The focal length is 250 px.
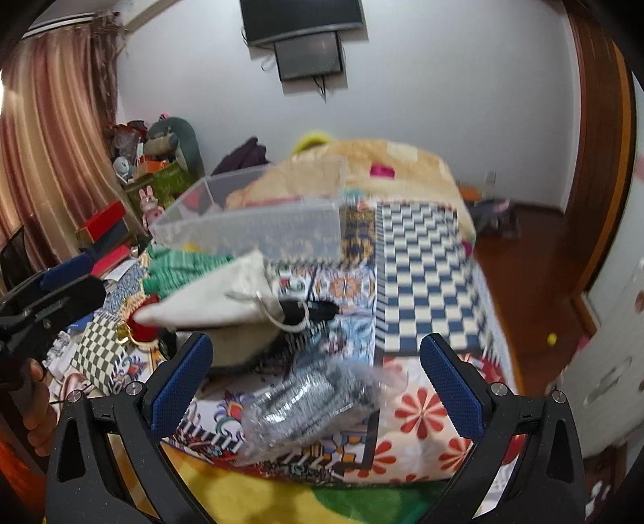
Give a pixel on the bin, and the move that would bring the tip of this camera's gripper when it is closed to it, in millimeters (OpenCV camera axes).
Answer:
(258, 218), offset (-60, -88, 122)

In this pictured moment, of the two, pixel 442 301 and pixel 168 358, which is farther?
pixel 442 301

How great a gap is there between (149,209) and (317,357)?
3.918ft

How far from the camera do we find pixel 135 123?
1352mm

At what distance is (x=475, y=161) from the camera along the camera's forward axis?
1.353 meters

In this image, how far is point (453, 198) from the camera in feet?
2.102

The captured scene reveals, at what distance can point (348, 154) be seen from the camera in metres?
0.811

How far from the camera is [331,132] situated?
1455mm

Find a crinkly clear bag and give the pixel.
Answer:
(314,399)

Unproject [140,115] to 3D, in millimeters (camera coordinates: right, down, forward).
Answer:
(-1497, -1302, 1444)

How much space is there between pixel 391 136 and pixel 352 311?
1544 mm

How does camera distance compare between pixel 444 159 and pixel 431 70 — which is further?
pixel 444 159

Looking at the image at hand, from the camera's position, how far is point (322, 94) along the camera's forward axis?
1295 mm

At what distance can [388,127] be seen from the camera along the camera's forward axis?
4.471 feet

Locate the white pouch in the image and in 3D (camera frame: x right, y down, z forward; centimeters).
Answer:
(217, 294), at (-6.7, 1.9, 16.4)

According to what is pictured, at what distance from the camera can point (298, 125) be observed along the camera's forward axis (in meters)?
1.456

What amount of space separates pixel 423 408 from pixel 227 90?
1.900 m

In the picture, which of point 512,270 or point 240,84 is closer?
point 512,270

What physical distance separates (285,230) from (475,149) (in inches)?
67.73

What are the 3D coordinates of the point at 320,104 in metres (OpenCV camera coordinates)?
(0.041, -1.037, 1.341)
